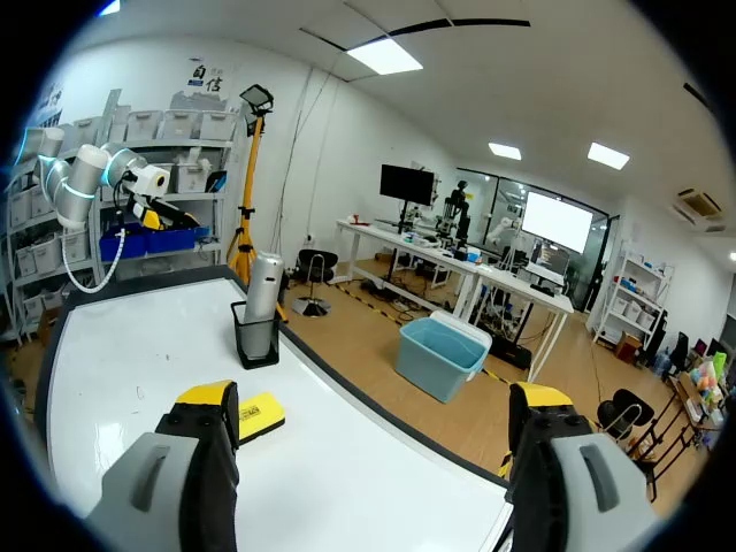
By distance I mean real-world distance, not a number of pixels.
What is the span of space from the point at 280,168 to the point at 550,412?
2863mm

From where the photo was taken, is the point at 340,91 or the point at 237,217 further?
the point at 340,91

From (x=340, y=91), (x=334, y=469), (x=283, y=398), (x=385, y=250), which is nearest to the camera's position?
(x=334, y=469)

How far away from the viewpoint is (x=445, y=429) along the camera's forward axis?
1157 mm

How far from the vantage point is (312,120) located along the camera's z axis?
235.7 cm

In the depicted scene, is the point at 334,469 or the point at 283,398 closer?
the point at 334,469

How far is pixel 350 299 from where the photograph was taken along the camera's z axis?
8.359 ft

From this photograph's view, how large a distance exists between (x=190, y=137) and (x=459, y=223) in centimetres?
396.1

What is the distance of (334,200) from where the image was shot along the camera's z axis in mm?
3116

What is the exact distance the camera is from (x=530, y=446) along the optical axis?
0.049m

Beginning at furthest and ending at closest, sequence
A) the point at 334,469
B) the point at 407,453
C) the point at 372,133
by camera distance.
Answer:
the point at 372,133
the point at 407,453
the point at 334,469

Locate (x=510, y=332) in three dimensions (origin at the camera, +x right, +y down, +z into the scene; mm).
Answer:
(1516, 572, 2358)

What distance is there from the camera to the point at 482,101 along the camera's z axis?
2227 millimetres

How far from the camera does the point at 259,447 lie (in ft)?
0.777

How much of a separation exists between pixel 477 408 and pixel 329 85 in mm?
3629

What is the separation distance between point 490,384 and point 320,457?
5.630 ft

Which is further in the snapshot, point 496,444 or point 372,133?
point 372,133

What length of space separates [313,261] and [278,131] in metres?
1.603

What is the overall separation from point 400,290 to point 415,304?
0.896ft

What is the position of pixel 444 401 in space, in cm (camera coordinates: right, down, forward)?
(44.4, 75.7, 134.7)

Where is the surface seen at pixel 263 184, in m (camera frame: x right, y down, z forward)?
(-1.189, -1.049, 2.285)

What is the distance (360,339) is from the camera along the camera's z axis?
189.5 cm

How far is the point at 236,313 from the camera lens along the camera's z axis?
0.375 metres
